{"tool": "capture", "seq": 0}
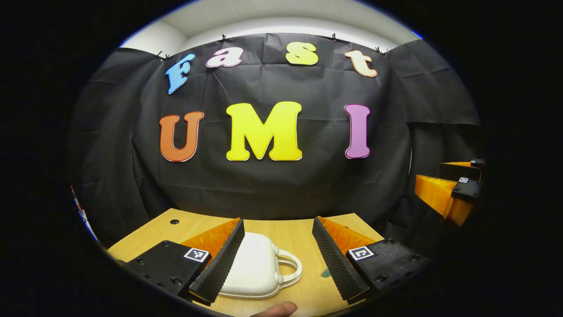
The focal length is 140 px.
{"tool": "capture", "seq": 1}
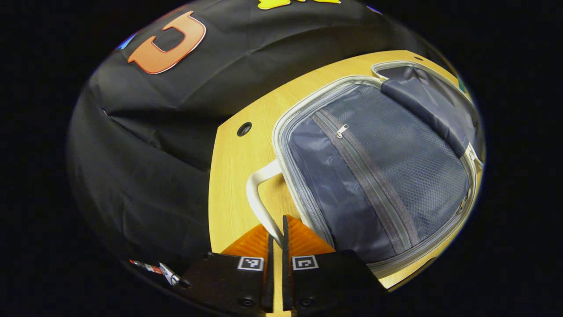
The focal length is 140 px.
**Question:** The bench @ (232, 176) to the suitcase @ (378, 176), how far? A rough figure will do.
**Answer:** 27 centimeters

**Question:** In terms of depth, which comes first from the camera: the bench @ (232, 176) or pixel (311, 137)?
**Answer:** pixel (311, 137)

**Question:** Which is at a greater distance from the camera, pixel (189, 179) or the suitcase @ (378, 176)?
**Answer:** pixel (189, 179)

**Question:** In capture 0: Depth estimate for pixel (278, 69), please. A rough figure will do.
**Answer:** 54 centimeters

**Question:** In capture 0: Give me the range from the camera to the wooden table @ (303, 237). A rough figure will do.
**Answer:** 47 centimeters

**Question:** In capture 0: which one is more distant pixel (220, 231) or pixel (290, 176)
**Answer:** pixel (290, 176)

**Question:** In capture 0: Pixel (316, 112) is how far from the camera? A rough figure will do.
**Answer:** 57 centimeters

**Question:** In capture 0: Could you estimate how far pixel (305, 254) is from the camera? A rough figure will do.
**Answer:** 37 centimeters

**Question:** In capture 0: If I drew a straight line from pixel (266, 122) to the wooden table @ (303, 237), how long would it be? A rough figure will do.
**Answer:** 56 centimeters

